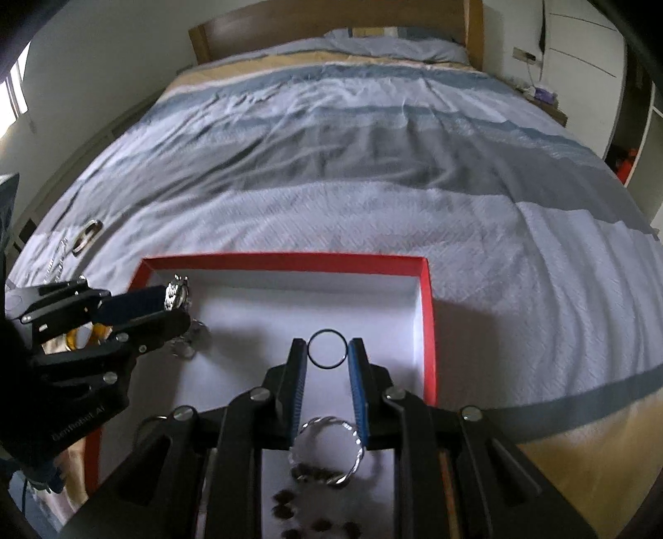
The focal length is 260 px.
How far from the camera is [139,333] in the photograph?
0.11 metres

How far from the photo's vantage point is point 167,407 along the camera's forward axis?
0.440 ft

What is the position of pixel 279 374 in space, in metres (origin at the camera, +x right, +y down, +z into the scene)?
(-0.019, 0.037, 0.091)

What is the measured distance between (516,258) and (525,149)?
245 mm

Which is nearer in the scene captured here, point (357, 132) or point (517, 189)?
point (517, 189)

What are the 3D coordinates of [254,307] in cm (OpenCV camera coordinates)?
(-5.0, 1.9, 16.7)

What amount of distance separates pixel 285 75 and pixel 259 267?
90.5 centimetres

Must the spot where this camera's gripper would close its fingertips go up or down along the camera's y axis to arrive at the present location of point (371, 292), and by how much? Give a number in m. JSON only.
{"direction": "up", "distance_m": 0.028}

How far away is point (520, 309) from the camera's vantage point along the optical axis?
13.3 centimetres

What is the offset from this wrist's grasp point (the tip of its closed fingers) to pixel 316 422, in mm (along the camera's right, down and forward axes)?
(-7, 41, -7)

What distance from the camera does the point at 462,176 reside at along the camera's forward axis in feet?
0.71

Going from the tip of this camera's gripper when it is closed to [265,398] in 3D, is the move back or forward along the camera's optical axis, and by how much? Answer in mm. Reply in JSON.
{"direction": "back", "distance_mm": 54}

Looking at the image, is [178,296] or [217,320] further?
[217,320]

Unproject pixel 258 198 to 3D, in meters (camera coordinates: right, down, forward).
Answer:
(-0.068, -0.079, 0.235)

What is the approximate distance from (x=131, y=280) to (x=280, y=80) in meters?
0.82

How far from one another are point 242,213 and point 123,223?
8.21 inches

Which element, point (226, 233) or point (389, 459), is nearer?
point (389, 459)

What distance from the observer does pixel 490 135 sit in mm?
274

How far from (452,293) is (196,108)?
0.87 meters

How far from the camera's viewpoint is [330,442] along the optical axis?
116mm

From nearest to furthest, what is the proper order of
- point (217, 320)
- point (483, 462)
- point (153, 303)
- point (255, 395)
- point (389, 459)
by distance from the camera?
point (483, 462) → point (255, 395) → point (389, 459) → point (153, 303) → point (217, 320)

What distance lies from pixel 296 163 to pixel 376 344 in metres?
0.21

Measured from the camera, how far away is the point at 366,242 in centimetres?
18.3

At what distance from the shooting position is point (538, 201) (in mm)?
186

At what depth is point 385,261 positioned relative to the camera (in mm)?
133

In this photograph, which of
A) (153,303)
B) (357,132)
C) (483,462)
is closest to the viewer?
(483,462)

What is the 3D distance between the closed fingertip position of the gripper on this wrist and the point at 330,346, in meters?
0.02
